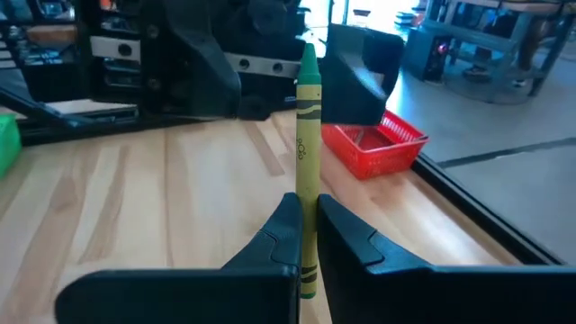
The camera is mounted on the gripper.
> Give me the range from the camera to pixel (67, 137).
The distance from the camera to pixel (67, 137) comes out to 496 mm.
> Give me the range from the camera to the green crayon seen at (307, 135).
The distance from the camera to the green crayon seen at (307, 135) comes out to 96 mm.
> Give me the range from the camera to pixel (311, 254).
The distance from the camera to pixel (311, 254) comes out to 101 mm.
